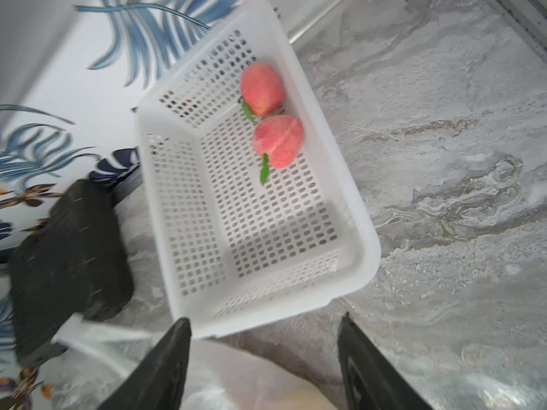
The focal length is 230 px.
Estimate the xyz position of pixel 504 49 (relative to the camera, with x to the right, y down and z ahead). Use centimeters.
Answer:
(26.9, -16.9, 27.5)

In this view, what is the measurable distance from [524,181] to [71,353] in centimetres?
90.0

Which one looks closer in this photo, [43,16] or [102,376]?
[43,16]

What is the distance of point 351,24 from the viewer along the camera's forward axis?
343 millimetres

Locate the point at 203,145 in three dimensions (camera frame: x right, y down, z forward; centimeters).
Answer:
(-13.9, -11.1, 44.6)

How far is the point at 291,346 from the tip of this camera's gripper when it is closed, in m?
0.28

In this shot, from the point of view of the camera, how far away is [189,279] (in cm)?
32.8

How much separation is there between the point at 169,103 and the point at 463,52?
415 mm

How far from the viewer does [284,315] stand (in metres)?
0.24

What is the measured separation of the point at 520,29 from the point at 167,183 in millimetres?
492

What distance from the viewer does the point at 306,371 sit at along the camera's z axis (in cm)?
32.6

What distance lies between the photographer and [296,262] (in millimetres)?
343

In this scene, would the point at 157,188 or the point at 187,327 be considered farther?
the point at 157,188

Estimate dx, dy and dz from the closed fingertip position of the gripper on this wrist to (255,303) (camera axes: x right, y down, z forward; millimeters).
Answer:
(-19, 57, 170)

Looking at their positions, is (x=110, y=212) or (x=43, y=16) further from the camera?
(x=110, y=212)

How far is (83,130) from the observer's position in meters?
0.39

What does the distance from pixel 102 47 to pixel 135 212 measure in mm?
306

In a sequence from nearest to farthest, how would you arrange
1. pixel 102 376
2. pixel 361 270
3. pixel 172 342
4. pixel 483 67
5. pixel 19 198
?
1. pixel 172 342
2. pixel 361 270
3. pixel 483 67
4. pixel 19 198
5. pixel 102 376

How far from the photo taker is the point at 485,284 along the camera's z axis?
10.25 inches

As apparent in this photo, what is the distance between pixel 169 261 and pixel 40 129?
0.970ft

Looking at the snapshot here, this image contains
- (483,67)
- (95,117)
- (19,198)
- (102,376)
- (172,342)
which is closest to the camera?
(172,342)

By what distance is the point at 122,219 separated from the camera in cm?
51.8

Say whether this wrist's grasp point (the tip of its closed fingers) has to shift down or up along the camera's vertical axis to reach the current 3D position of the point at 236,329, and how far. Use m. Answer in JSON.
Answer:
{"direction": "down", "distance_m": 0.082}

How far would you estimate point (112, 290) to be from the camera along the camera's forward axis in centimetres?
43.9

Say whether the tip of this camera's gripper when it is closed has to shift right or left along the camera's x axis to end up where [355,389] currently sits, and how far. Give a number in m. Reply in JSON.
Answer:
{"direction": "right", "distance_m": 0.032}

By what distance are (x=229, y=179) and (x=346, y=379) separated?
13.91 inches

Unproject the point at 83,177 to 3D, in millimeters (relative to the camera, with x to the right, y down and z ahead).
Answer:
(-422, -57, 494)
